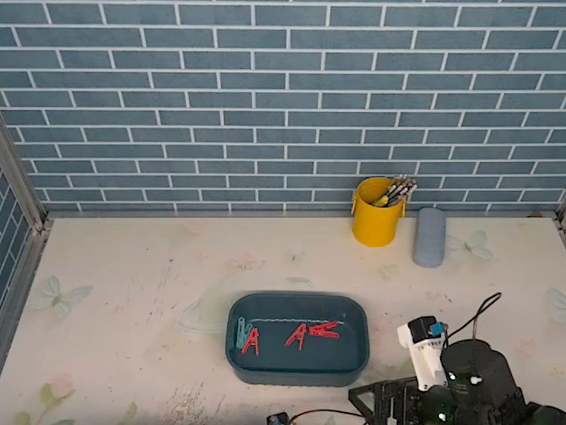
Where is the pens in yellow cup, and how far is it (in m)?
(401, 189), 1.047 m
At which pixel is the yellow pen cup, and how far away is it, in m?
(375, 227), 1.166 m
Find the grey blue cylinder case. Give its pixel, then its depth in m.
(430, 225), 1.191 m
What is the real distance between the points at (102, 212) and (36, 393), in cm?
45.5
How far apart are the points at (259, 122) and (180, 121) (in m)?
0.154
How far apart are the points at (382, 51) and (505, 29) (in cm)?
20.7
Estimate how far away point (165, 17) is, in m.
0.927
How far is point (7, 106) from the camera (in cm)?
105.8
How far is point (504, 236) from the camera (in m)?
1.215
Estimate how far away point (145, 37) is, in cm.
95.4
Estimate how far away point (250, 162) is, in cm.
116.4
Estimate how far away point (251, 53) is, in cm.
98.0
